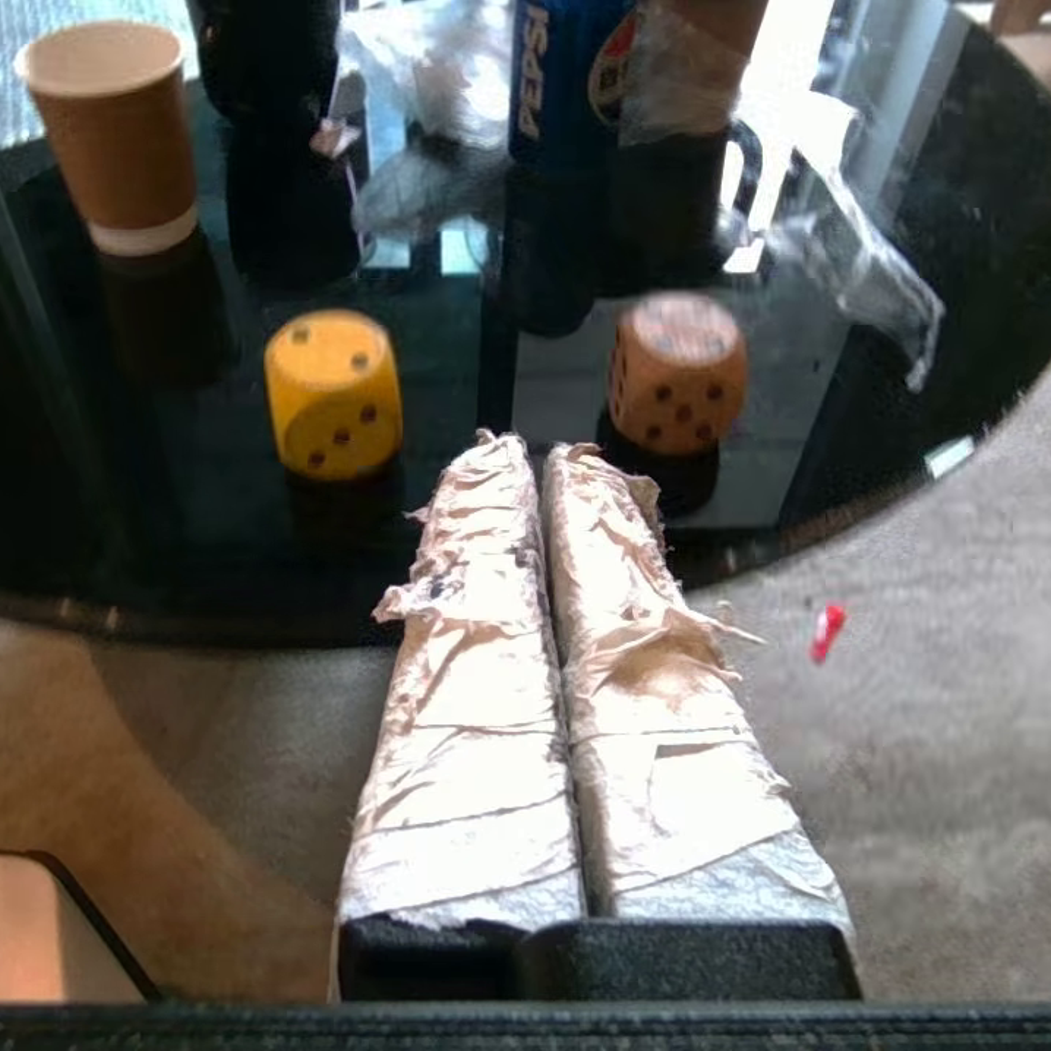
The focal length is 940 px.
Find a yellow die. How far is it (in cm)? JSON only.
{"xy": [330, 368], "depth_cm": 36.9}
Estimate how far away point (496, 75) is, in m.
0.561
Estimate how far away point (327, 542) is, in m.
0.379
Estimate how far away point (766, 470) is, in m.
0.411
